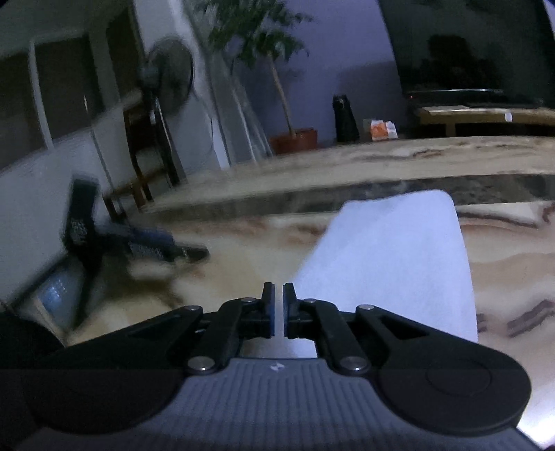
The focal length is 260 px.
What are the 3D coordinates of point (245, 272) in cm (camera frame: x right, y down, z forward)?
(-3.6, 5.1, 28.0)

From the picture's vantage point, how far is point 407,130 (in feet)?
3.941

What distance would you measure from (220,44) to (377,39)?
883mm

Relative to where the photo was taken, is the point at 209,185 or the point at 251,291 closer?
the point at 251,291

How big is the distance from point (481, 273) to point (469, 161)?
32.3cm

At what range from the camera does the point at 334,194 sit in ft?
1.320

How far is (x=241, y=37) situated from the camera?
1019 millimetres

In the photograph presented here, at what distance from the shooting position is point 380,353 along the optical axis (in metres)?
0.063

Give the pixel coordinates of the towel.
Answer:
(392, 264)

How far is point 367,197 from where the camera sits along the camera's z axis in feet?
1.184

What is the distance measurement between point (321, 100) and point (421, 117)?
69.3 cm

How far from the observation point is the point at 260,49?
1.086 meters

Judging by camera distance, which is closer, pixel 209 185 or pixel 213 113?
pixel 209 185

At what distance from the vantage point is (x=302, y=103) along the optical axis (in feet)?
4.922

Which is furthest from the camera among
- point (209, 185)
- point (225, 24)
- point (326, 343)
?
point (225, 24)

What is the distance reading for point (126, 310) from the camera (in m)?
0.266

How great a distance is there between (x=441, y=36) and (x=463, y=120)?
1.458 ft

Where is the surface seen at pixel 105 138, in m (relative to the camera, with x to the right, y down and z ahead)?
(-1.608, -0.811, 1.928)
